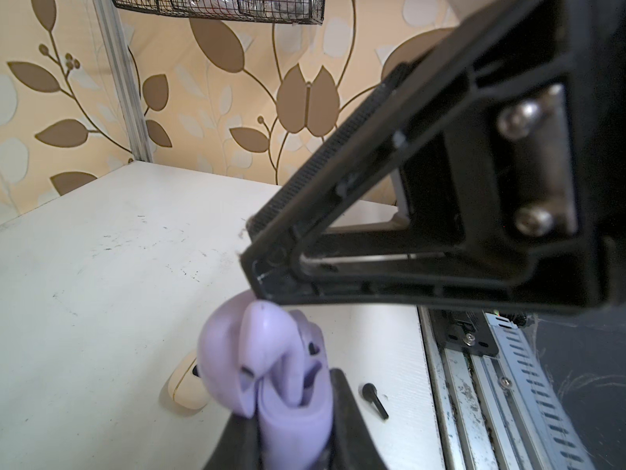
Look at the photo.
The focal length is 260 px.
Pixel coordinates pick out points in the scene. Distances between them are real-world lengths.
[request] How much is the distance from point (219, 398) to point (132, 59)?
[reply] Best guess: 32.3 in.
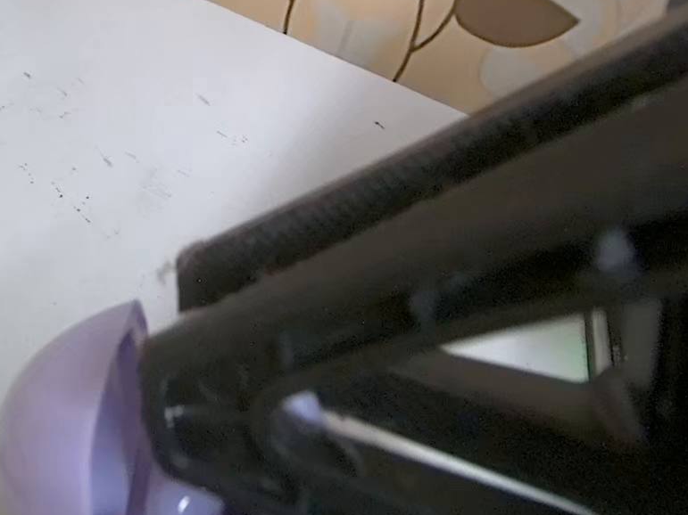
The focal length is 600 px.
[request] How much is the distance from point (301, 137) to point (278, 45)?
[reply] Best guess: 5.7 in.
